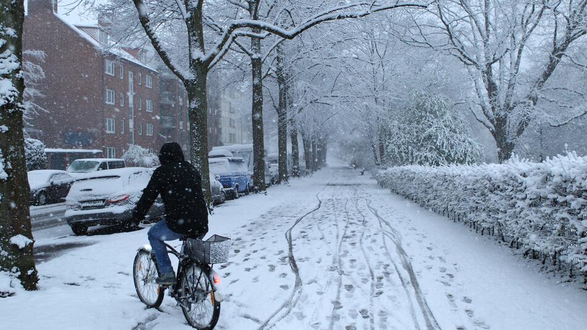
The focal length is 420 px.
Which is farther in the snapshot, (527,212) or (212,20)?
(212,20)

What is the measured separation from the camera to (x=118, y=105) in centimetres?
4244

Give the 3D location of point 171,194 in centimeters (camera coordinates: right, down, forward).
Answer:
(-126, 30, 434)

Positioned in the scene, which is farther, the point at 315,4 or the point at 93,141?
the point at 93,141

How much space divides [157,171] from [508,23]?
20.4 metres

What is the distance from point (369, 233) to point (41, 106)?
38492 millimetres

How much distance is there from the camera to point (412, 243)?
8508 millimetres

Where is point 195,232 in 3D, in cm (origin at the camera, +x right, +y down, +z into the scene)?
(-102, 70, 437)

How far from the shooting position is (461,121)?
2650 cm

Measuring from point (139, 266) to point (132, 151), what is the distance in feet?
113

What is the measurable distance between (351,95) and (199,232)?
20.2m

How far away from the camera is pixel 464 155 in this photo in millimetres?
25641

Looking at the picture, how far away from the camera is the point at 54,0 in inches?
1511

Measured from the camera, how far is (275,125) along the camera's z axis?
38.2 meters

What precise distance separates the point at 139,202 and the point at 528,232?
560 centimetres

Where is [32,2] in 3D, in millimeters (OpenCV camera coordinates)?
(-23597, -14661, 37906)

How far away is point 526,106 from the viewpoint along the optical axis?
804 inches

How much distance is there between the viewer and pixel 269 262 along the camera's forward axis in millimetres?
7000

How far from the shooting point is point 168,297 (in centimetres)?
536

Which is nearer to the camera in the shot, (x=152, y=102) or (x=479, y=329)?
(x=479, y=329)

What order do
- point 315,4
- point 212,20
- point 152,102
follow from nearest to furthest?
point 315,4 → point 212,20 → point 152,102

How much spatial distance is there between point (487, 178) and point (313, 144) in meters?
48.4

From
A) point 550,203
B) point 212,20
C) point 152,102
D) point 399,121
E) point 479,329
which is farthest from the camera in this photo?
point 152,102
